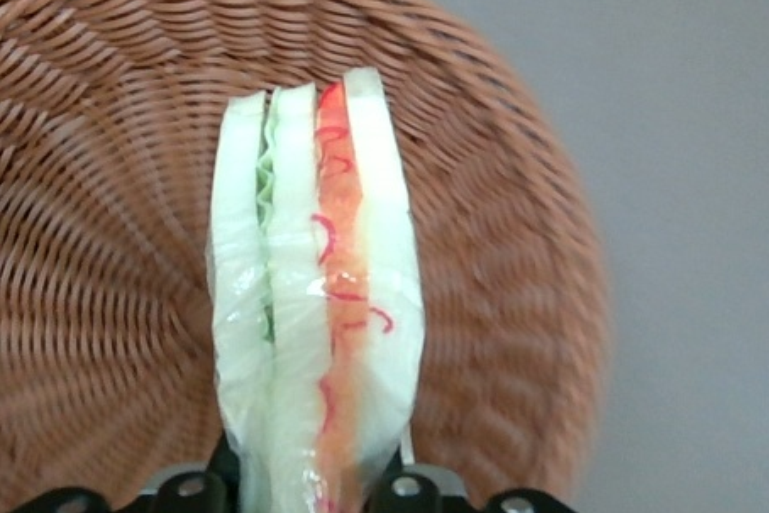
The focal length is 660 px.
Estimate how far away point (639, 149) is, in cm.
30.6
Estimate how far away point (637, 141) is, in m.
0.305
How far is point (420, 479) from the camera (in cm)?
11.8
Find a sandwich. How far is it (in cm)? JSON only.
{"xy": [314, 319], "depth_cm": 12.9}
